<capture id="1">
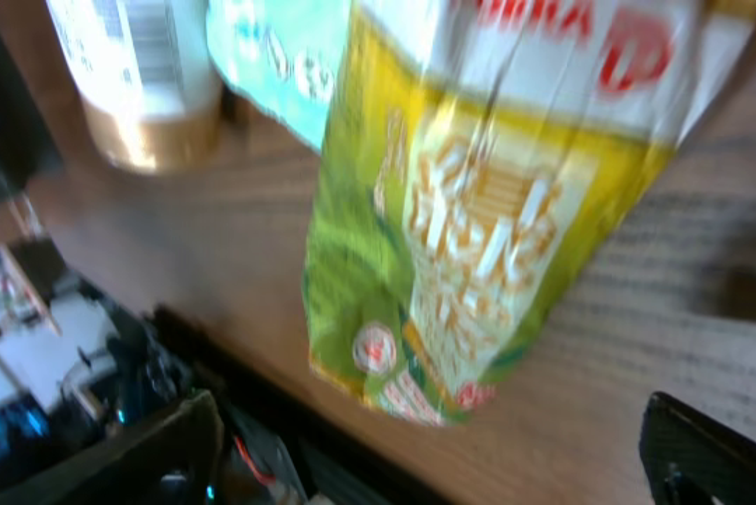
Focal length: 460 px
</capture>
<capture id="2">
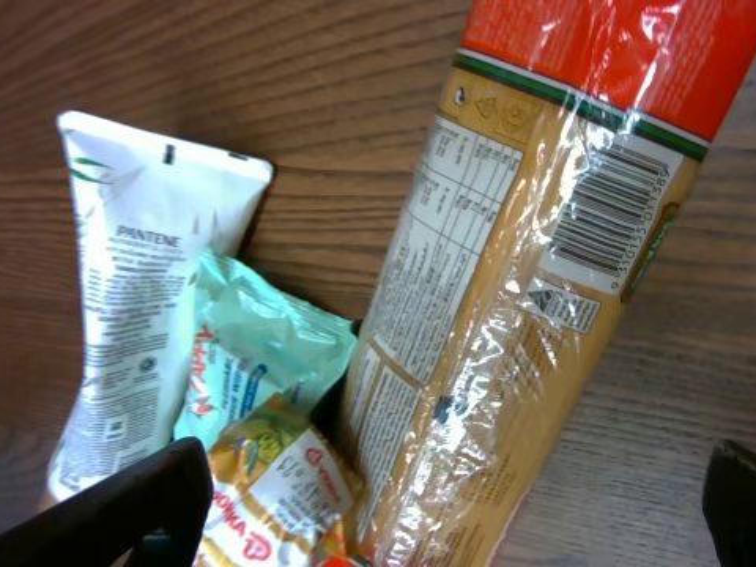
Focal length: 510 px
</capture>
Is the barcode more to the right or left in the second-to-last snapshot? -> Left
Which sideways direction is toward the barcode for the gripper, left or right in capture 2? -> Right
